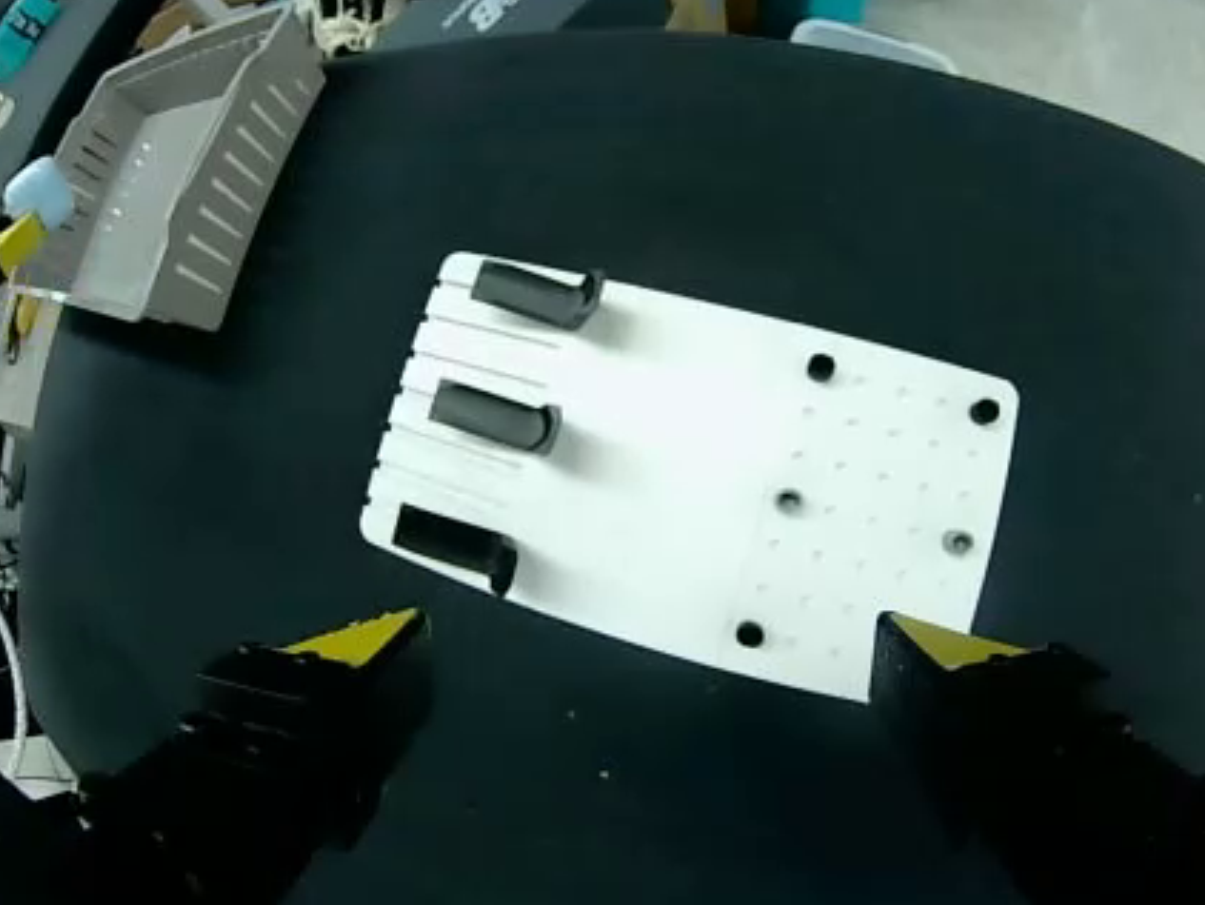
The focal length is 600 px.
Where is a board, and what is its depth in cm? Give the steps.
Position in the image: (698, 475)
Edges: (647, 649), (732, 308)
Size in pixels = √((732 − 647)² + (649 − 308)²) = 351 px
True size ≈ 16.0 cm
Distance from the camera = focal length × true size / size in pixels = 600 × 16.0 / 351 = 27.4 cm
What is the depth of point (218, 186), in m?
0.299
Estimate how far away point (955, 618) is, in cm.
23.4
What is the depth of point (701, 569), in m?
0.255
